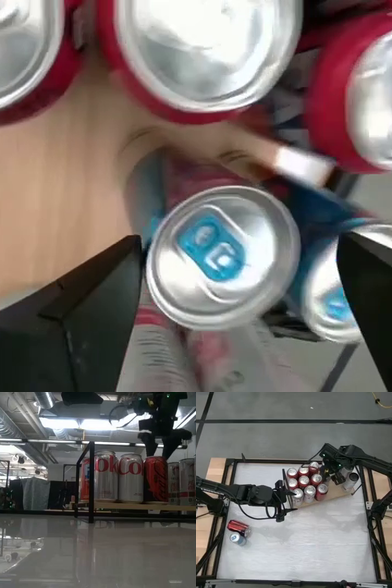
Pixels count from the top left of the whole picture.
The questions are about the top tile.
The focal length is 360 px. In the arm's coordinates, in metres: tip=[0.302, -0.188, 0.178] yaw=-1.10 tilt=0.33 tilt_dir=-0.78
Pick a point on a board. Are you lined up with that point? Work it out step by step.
Board: at (40, 185)
Going straight down, the gripper lands at: (231, 251)
Gap right in the image ≈ -0.071 m
Gap up in the image ≈ -0.005 m (measured parallel to the ground, though from here the point appears above the landing spot)
Image right, in the arm's axes = (cos(yaw), sin(yaw)) = (cos(-1.10), sin(-1.10)) = (0.454, -0.891)
Image up, in the arm's axes = (-sin(yaw), cos(yaw)) = (0.891, 0.454)
Move = gap right × image right + gap up × image up = -0.071 × (0.454, -0.891) + (-0.005) × (0.891, 0.454) = (-0.037, 0.061) m
New position = tip + move = (0.302, -0.188) + (-0.037, 0.061) = (0.265, -0.127) m
Distance to move = √((-0.037)² + 0.061²) = 0.071 m
Lined up (within 0.02 m)? 0.071 ≥ 0.02, so no
